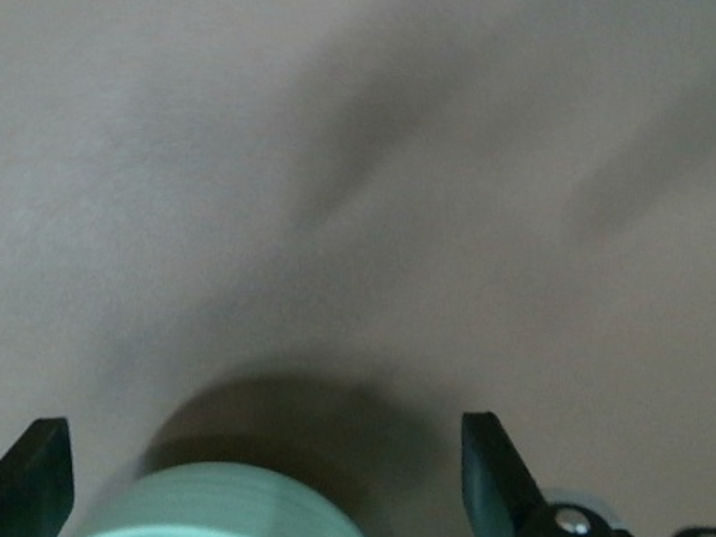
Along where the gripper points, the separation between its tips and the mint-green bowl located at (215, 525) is 0.028 m.
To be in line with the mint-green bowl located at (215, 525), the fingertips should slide 0.018 m to the left.
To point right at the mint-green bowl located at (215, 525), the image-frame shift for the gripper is down.
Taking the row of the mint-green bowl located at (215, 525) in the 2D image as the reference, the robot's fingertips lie above it.
